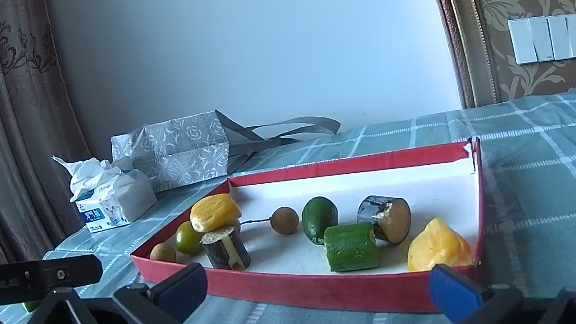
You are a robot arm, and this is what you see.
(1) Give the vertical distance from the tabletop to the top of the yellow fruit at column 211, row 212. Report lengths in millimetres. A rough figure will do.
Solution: 59 mm
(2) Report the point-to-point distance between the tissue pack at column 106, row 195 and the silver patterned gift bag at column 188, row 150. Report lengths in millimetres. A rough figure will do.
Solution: 171 mm
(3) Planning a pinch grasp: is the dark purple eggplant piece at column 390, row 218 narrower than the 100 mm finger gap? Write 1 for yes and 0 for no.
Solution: 1
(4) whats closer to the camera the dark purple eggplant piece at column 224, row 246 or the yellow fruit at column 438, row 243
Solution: The yellow fruit
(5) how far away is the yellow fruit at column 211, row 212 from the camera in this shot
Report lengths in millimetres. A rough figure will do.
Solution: 283 mm
